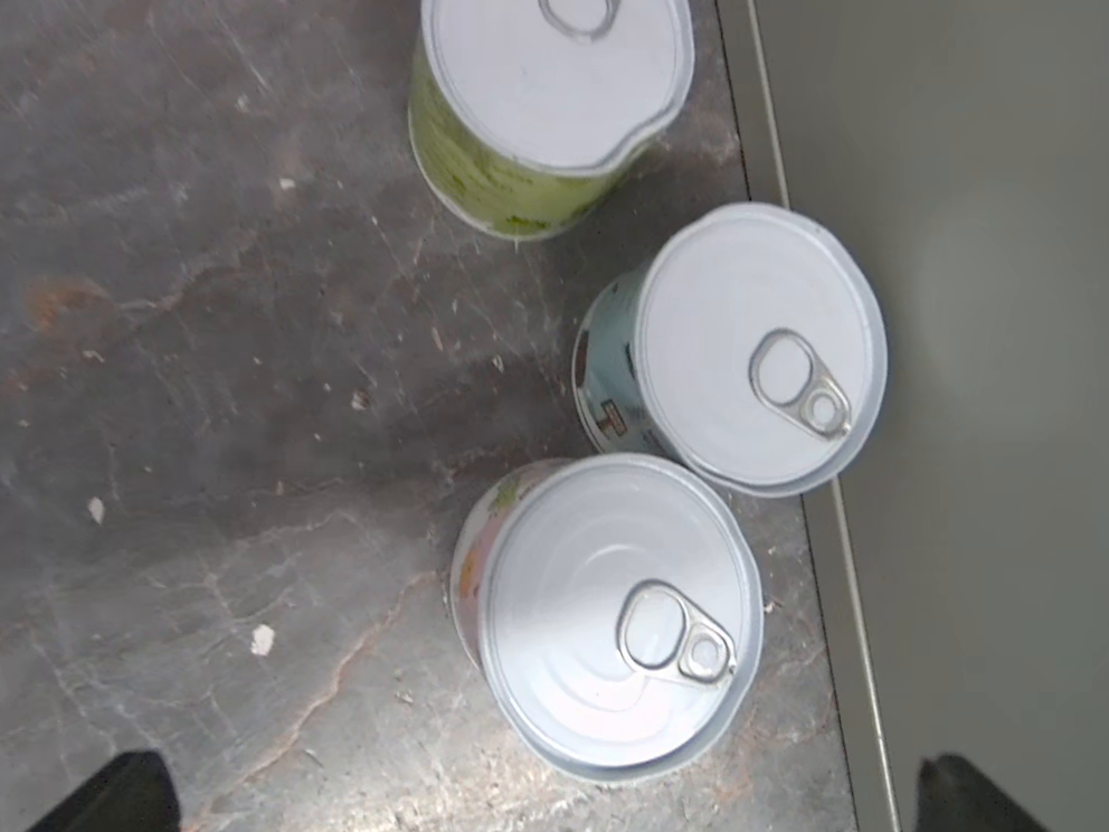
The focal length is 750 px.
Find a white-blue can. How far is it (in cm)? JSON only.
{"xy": [758, 348], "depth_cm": 20.6}
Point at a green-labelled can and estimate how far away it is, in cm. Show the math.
Pixel: (551, 52)
Edge pixels: (414, 44), (691, 85)
Apparent span = sqrt((691 - 414)**2 + (85 - 44)**2) = 280 px
Real span ~ 7.6 cm
Distance = focal length * real span / apparent span = 750 * 7.6 / 280 = 20.4 cm
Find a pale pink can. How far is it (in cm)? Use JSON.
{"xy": [618, 616], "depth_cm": 18.9}
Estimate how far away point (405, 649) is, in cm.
23.4
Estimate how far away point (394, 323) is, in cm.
24.3
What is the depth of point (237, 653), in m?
0.223
